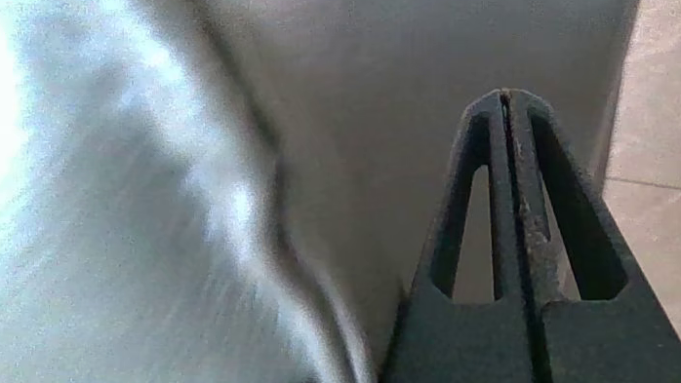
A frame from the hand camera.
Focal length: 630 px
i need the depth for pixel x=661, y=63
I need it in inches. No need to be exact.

44 in

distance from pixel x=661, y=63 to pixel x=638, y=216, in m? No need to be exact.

0.38 m

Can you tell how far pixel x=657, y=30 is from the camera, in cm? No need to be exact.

117 cm

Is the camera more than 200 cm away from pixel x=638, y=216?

No

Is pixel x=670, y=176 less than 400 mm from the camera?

No

